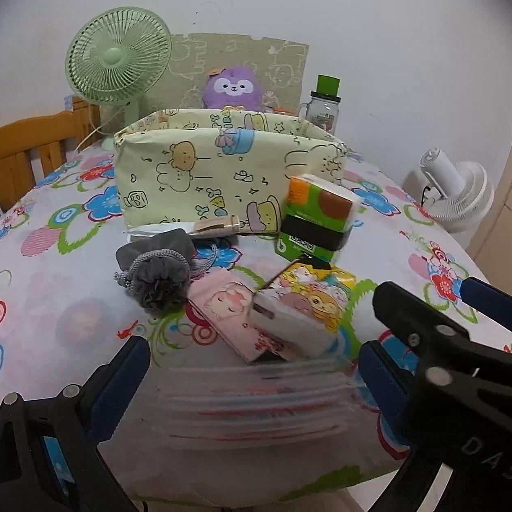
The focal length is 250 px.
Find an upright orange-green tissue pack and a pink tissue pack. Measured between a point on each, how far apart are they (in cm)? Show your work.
Upright orange-green tissue pack: pixel (315, 218), depth ≈ 18.4 cm
Pink tissue pack: pixel (233, 312), depth ≈ 15.8 cm
Gap across the image ≈ 8.9 cm
Depth gap = 18.4 − 15.8 = 2.6 cm
Straight-line distance = √(gap across the image² + depth gap²) = √(8.9² + 2.6²) = 9.3 cm
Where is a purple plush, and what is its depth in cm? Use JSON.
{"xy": [232, 88], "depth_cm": 46.7}
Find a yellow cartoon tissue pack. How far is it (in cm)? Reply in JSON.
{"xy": [307, 308], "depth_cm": 13.3}
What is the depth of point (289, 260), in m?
0.219
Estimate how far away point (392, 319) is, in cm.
9.3
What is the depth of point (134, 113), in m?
0.453
